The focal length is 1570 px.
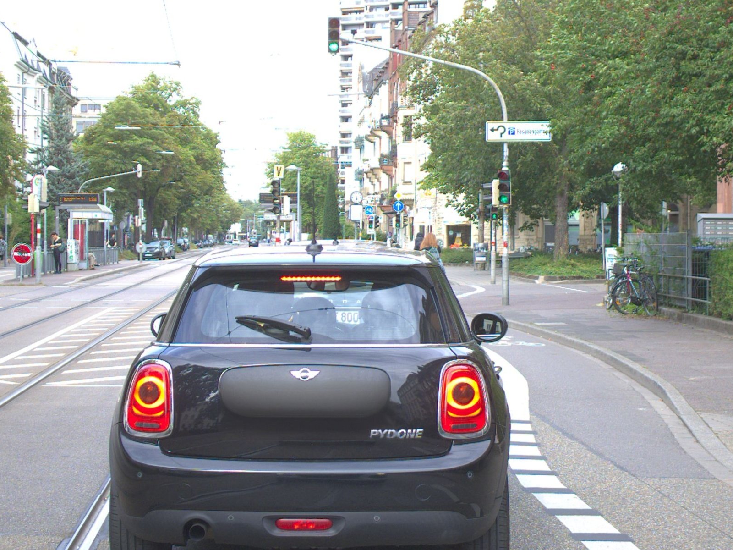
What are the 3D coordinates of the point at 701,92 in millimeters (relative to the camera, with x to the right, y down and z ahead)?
(4572, -2474, 21455)

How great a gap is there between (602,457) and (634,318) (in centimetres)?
1689

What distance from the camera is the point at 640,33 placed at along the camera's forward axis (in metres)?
23.6

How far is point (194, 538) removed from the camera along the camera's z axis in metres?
6.64

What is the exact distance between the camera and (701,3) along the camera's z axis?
21540 mm

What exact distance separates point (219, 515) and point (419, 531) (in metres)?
0.79

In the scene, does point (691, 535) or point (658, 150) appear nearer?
point (691, 535)

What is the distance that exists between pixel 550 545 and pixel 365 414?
206cm

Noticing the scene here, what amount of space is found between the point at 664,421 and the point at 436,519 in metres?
7.47

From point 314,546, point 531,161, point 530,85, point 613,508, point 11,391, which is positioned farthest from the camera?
point 531,161

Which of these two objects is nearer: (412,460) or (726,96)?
(412,460)

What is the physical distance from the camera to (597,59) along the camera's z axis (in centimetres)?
2319

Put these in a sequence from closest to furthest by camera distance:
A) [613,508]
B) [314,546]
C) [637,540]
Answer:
[314,546] → [637,540] → [613,508]

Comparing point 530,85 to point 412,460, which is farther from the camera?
point 530,85

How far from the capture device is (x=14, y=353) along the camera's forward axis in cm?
2054

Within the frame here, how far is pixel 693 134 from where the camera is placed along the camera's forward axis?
21.6m

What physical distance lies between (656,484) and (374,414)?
433 cm

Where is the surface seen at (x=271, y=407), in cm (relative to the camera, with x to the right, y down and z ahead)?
(-37, 52, 619)

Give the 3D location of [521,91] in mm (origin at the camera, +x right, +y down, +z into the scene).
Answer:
(5364, -6303, 54365)

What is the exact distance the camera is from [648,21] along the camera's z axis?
22566 mm

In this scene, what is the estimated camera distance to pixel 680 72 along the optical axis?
21.5 metres

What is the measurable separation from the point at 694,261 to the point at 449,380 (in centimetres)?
2109

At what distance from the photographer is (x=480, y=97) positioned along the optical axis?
2392 inches
